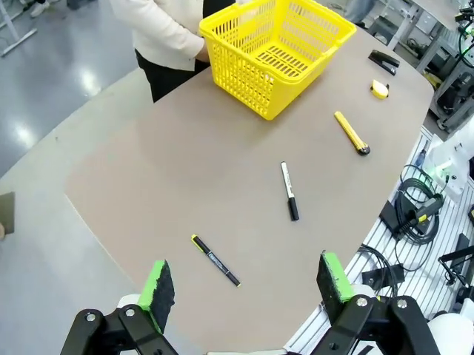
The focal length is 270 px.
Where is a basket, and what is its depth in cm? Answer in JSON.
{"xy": [275, 48], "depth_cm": 76.1}
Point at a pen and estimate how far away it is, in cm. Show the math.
Pixel: (215, 259)
Endpoints: (192, 236), (238, 285)
Span in pixels = sqrt((238 - 192)^2 + (285 - 236)^2) = 67 px
True span: about 13.1 cm
Depth = focal length * true span / span in pixels = 270 * 13.1 / 67 = 52.8 cm
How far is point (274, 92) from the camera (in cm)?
51.6
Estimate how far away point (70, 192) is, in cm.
52.4
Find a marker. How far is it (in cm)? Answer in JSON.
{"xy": [289, 189], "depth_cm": 57.7}
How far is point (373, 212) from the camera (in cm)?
58.3
